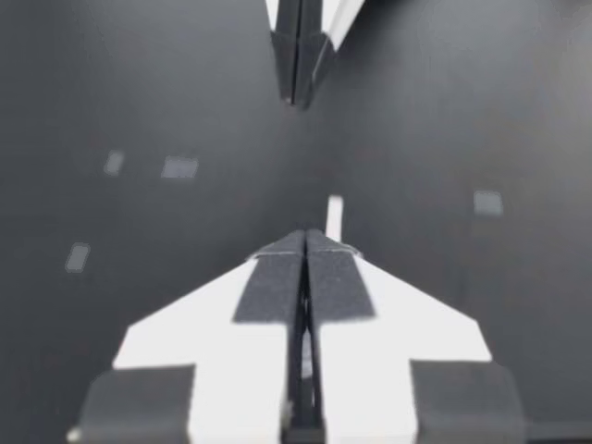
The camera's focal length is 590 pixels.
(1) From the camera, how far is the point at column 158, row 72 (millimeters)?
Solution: 465mm
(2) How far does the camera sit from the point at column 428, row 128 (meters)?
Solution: 0.444m
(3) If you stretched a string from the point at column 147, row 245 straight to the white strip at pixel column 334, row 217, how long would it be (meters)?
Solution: 0.120m
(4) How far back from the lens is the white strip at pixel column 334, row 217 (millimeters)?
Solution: 387mm
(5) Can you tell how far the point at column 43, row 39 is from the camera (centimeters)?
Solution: 48.3cm
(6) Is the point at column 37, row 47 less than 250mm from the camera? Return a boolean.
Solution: false
